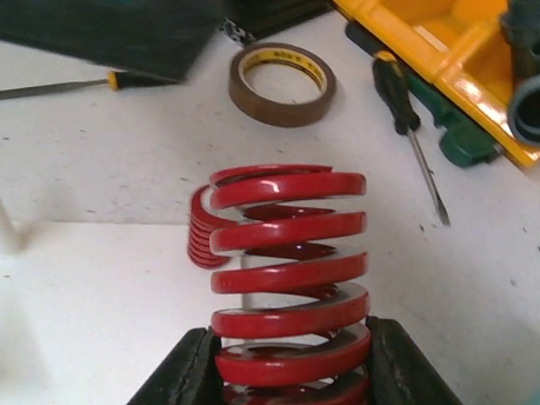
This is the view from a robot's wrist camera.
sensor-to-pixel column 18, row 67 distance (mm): 387
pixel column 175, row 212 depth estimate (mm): 326
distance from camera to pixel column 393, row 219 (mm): 356
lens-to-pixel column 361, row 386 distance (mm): 82
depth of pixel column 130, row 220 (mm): 316
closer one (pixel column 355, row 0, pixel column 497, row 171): pixel column 497, row 171
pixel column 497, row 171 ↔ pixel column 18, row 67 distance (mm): 430
